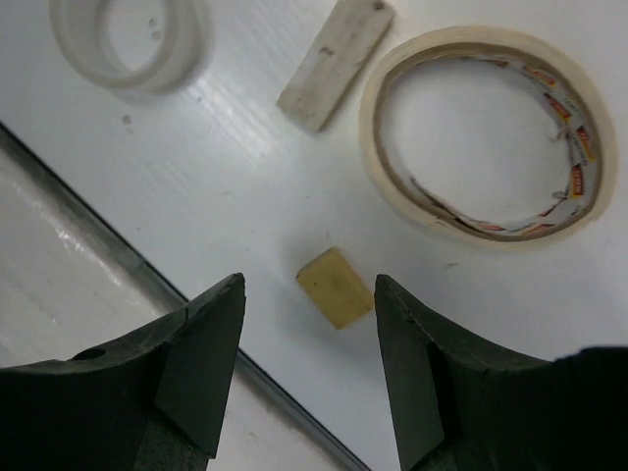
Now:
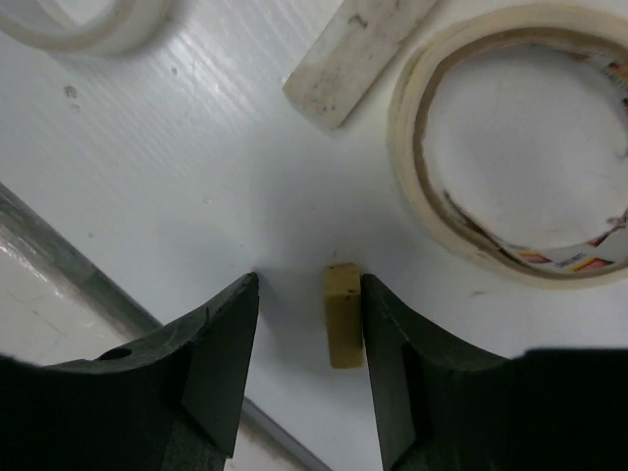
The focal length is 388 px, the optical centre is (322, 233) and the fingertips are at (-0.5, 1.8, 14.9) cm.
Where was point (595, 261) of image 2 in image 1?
[541, 226]
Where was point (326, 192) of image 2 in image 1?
[315, 183]
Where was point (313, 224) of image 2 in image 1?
[308, 210]
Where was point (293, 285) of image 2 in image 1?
[295, 264]
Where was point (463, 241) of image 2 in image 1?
[425, 213]
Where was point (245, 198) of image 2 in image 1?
[254, 193]
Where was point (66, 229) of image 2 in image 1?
[120, 225]
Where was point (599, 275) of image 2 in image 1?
[543, 235]
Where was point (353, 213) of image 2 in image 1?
[338, 198]
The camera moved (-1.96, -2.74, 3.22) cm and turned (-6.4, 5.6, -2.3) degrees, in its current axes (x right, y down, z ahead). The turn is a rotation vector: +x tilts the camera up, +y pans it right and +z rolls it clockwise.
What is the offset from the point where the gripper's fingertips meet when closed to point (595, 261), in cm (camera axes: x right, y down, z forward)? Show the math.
In image 1: (541, 226)
Lens distortion: small
With the camera's turn undone = (541, 226) rotated by (6.4, -5.6, 2.3) degrees = (496, 191)
Shift in x = 496 - 595 = -99 px
Pixels from centre = 496 - 322 = 174 px
Depth = (focal length · move right - pixels from centre · move ahead) / shift = (388 · (-1.96) - 174 · 3.22) / (-99) = (-760.48 - 560.28) / (-99) = -1320.76 / (-99) = 13.3 cm
Right of the camera = (x - centre x) · depth / focal length = (595 - 322) · 13.3 / 388 = 9.4 cm
Down from the camera = (y - centre y) · depth / focal length = (261 - 233) · 13.3 / 388 = 1.0 cm
Offset = (right, down, depth) - fingertips = (9.4, 1.0, 13.3) - (-0.5, 1.8, 14.9) = (9.9, -0.8, -1.6) cm
Is that point where the fingertips would close? no
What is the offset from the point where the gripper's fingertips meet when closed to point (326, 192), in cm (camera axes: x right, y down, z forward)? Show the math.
In image 1: (315, 183)
Lens distortion: small
With the camera's turn undone = (315, 183) rotated by (6.4, -5.6, 2.3) degrees = (279, 137)
Shift in y = 137 - 192 = -55 px
Pixels from centre = 137 - 233 = -96 px
Depth = (focal length · move down - pixels from centre · move ahead) / shift = (388 · (-2.74) - (-96) · 3.22) / (-55) = (-1063.12 - (-309.12)) / (-55) = -754 / (-55) = 13.7 cm
Right of the camera = (x - centre x) · depth / focal length = (326 - 322) · 13.7 / 388 = 0.1 cm
Down from the camera = (y - centre y) · depth / focal length = (192 - 233) · 13.7 / 388 = -1.4 cm
Offset = (right, down, depth) - fingertips = (0.1, -1.4, 13.7) - (-0.5, 1.8, 14.9) = (0.6, -3.2, -1.2) cm
Is that point where the fingertips would close? no
